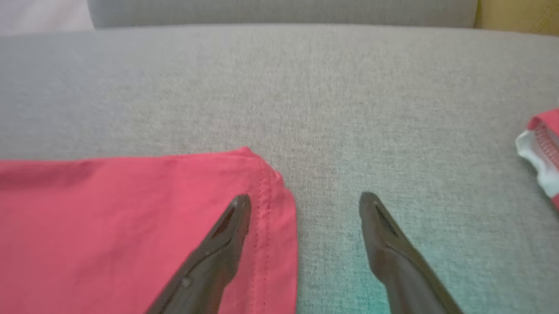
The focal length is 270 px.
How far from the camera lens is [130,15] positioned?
1.267 ft

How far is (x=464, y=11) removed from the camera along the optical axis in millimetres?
344

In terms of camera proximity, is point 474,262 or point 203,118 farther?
point 203,118

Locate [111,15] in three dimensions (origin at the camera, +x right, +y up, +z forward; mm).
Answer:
(-229, 194, 395)

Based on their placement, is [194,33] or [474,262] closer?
[474,262]

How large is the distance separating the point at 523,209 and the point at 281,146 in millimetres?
122

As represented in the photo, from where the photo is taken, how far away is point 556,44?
201mm

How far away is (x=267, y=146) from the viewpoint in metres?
0.145

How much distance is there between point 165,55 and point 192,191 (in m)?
0.123

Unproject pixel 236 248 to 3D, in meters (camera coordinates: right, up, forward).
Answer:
(-0.014, -0.029, 0.086)

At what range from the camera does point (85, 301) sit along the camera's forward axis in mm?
104

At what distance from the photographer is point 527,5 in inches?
11.55

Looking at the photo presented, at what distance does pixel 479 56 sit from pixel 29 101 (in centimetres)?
30.9

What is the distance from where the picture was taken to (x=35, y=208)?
0.131 meters

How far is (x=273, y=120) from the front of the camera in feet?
0.512

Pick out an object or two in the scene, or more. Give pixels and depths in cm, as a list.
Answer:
- green tint (344, 312): 9.9 cm

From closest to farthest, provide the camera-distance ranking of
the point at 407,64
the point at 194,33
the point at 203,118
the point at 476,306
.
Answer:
1. the point at 476,306
2. the point at 203,118
3. the point at 407,64
4. the point at 194,33
